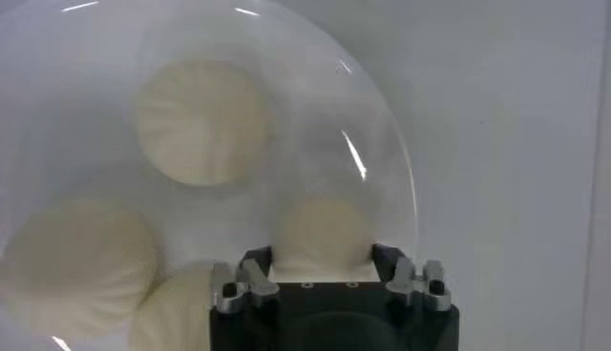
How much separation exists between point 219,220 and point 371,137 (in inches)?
4.90

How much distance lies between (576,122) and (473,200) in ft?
0.47

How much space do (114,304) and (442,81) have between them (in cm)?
28.8

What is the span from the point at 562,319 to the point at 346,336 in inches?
12.72

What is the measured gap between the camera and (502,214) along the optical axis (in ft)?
0.96

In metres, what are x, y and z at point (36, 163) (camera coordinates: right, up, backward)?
(-0.161, 0.011, -0.185)

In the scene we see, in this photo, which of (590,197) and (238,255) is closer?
(238,255)

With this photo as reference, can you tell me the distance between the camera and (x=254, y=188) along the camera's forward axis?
0.730 ft

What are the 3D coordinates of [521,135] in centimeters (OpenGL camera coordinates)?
(20.1, 4.3, -29.3)

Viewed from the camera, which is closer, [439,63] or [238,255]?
[238,255]

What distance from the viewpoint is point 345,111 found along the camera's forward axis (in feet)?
0.74

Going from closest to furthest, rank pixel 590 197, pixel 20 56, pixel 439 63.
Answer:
pixel 20 56 → pixel 439 63 → pixel 590 197

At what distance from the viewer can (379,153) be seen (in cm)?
23.4

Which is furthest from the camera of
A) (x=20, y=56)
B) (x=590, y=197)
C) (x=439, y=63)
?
(x=590, y=197)

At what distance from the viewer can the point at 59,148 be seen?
0.617ft

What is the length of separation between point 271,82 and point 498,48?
0.703 feet

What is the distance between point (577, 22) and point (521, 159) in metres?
0.15

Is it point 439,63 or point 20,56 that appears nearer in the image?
point 20,56

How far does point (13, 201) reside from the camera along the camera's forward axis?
0.598ft

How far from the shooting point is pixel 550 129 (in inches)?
11.91

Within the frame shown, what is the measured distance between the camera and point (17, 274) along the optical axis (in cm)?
16.6

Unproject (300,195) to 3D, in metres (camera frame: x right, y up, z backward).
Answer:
(-0.006, -0.010, -0.231)

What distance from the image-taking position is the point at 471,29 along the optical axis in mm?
272
